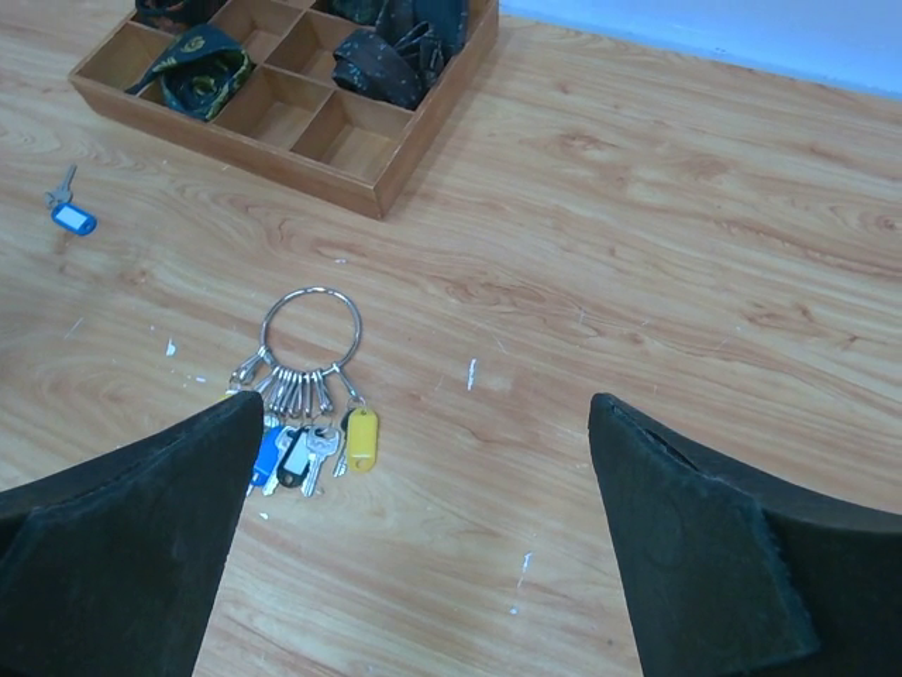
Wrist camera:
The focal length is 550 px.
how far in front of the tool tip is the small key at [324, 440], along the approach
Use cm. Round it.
~13cm

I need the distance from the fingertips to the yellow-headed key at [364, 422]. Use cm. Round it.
~28cm

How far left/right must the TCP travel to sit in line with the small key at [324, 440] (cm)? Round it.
9cm left

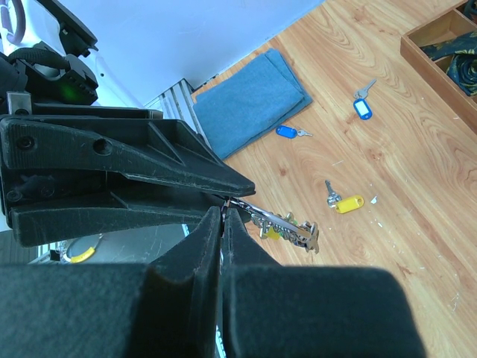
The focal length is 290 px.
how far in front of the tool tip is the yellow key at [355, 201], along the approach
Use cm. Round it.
~21cm

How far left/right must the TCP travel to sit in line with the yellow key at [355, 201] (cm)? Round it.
21cm right

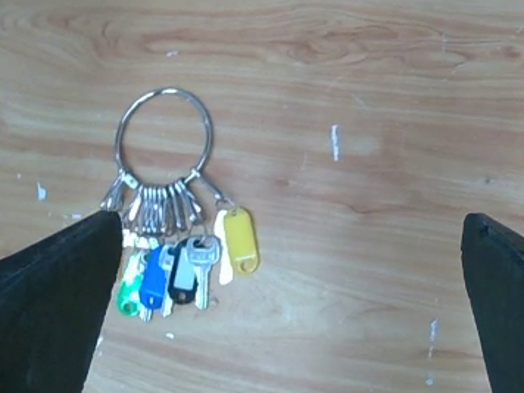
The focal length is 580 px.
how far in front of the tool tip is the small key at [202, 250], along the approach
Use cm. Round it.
~14cm

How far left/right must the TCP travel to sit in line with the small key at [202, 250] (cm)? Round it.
8cm left

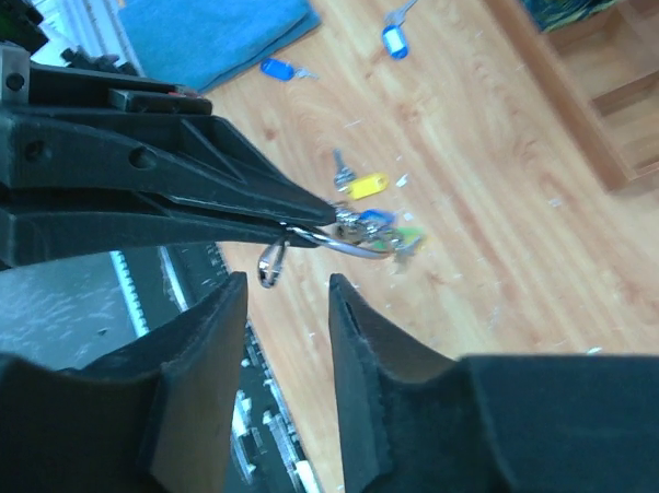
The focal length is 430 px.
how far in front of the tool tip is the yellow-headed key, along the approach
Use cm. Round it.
~27cm

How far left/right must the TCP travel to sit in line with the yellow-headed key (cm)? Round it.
8cm right

